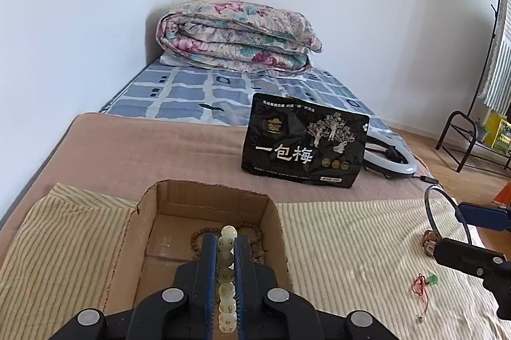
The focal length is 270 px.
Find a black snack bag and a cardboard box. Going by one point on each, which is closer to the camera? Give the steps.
Black snack bag: at (301, 141), depth ≈ 48.8 cm
Cardboard box: at (174, 208), depth ≈ 38.3 cm
Compare the depths: 38.3 < 48.8
Closer: cardboard box
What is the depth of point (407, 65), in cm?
153.2
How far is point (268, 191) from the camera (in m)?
0.477
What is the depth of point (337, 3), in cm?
134.1
